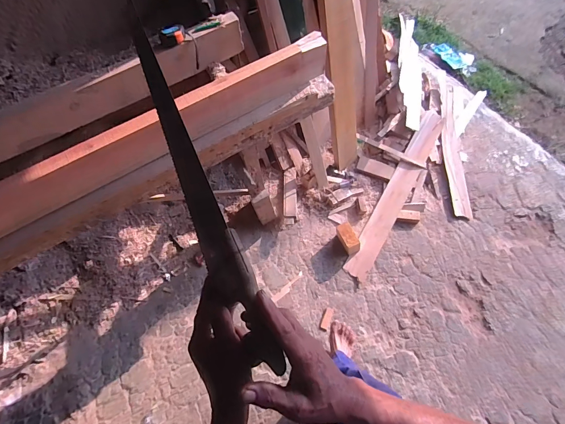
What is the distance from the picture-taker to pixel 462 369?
1280mm

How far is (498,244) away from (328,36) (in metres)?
1.17

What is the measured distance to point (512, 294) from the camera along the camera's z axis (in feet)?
4.60

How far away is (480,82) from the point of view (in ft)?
6.62

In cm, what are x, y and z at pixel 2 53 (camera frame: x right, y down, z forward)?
(-93.1, -52.8, 111.2)

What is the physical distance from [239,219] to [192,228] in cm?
21.7

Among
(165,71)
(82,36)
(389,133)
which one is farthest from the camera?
(389,133)

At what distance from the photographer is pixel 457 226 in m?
1.55

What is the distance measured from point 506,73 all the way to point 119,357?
8.571ft

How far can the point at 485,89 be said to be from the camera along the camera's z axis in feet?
6.52

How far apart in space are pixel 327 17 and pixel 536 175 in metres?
1.29

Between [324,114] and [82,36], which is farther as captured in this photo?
[324,114]

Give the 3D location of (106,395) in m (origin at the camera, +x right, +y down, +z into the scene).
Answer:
(-0.667, 0.694, 1.263)

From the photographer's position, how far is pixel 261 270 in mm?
1490

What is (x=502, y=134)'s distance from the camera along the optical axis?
1777 mm

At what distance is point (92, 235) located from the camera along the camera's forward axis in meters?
1.37

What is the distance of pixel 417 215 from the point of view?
156.9cm

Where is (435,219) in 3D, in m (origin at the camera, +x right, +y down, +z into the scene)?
(0.723, 0.034, 1.579)

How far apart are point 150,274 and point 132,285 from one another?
82mm

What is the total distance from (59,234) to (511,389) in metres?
1.60

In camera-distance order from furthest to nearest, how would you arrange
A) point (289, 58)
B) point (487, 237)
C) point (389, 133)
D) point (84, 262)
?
1. point (389, 133)
2. point (487, 237)
3. point (84, 262)
4. point (289, 58)

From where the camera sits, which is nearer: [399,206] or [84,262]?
[84,262]

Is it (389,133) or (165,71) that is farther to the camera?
(389,133)
